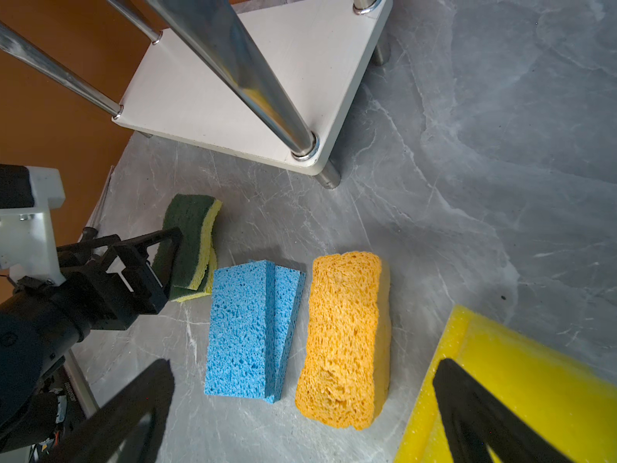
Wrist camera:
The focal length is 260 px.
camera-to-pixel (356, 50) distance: 9.8 inches
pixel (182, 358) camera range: 13.2 inches
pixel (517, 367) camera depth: 5.4 inches
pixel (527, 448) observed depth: 2.4 inches
